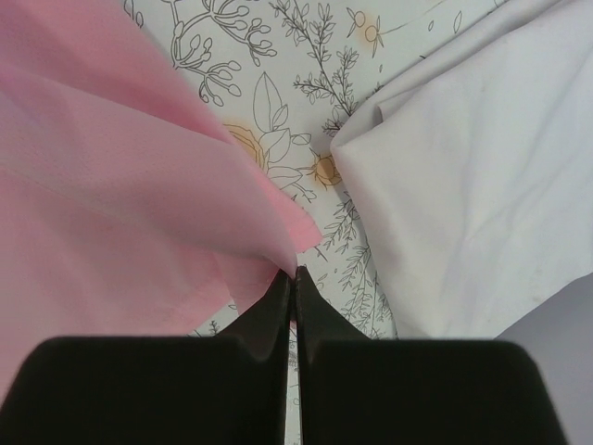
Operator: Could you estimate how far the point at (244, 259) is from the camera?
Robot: Roughly 17.2 cm
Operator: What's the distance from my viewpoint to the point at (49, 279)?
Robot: Roughly 15.5 cm
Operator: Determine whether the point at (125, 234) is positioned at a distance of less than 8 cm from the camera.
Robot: No
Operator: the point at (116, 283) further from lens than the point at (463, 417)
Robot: Yes
